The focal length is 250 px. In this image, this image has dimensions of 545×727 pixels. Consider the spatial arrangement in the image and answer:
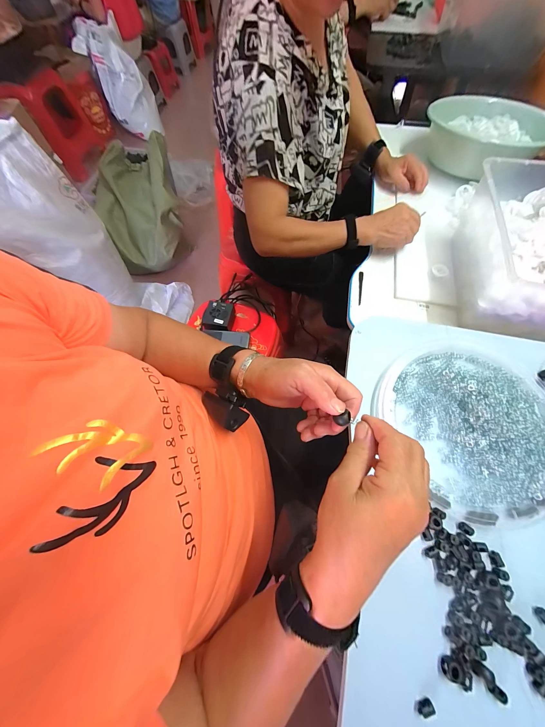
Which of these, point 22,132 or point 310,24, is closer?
point 310,24

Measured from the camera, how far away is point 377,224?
52.0 centimetres

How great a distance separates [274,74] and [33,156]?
37.39 inches

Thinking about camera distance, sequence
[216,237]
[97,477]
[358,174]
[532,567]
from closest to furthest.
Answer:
[97,477]
[532,567]
[358,174]
[216,237]

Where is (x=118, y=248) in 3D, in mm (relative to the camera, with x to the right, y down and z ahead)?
(-786, -587, 1293)

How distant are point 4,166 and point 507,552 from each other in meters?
1.479

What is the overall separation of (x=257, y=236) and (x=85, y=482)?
0.499m

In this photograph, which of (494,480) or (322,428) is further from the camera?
(494,480)

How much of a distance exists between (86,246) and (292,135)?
0.987m

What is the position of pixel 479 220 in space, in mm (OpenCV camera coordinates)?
(379, -262, 465)

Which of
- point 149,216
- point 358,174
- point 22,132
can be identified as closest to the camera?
point 358,174

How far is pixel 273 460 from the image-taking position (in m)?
0.443

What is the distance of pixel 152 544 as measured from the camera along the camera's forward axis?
0.596 ft

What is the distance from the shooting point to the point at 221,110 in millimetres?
491

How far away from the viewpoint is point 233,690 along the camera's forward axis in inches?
8.08

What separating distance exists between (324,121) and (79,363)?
0.645 meters

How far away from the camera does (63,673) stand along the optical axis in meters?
0.130

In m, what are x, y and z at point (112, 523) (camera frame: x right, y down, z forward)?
(-0.107, 0.107, 0.169)

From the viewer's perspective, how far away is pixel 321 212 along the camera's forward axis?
67.8cm

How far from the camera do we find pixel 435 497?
0.311 metres

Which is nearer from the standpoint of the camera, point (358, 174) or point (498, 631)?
point (498, 631)

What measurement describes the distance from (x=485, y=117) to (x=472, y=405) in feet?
2.803

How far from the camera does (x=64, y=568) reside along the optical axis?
144 mm
